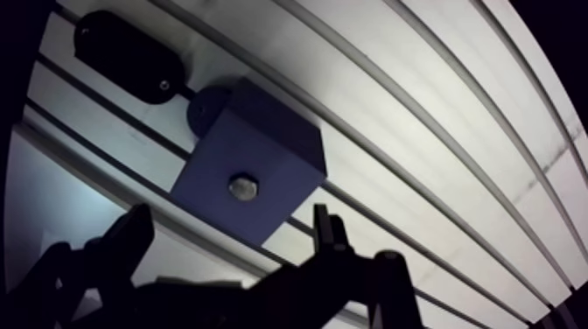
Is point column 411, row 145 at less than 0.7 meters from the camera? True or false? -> True.
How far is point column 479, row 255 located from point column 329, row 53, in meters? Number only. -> 0.286
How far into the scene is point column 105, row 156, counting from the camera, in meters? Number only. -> 0.283
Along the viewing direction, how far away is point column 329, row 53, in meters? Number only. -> 0.232
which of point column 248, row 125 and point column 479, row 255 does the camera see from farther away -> point column 479, row 255
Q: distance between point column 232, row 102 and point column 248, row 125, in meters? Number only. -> 0.018
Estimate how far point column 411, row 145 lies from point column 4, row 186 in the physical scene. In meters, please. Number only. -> 0.438
